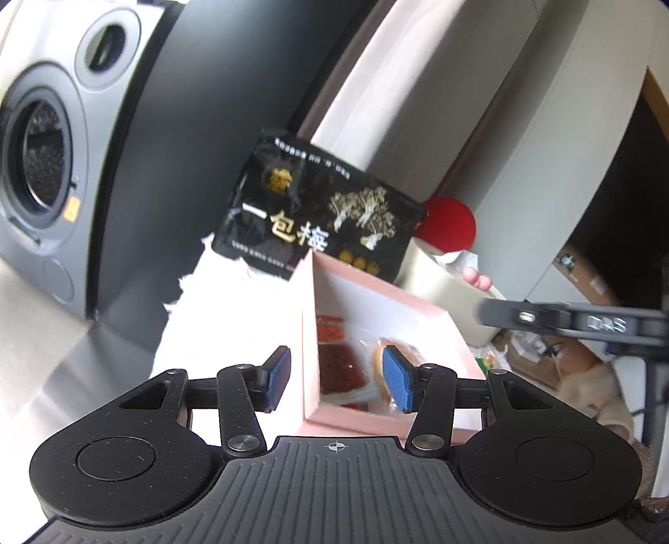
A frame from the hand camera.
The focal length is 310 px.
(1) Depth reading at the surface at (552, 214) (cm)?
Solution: 98.3 centimeters
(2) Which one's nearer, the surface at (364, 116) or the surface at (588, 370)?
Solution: the surface at (364, 116)
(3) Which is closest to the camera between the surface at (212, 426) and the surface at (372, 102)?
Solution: the surface at (212, 426)
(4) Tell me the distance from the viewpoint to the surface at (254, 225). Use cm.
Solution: 35.3 centimeters
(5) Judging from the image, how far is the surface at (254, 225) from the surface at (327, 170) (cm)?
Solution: 10.6 centimeters
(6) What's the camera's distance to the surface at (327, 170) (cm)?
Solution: 34.7 centimeters
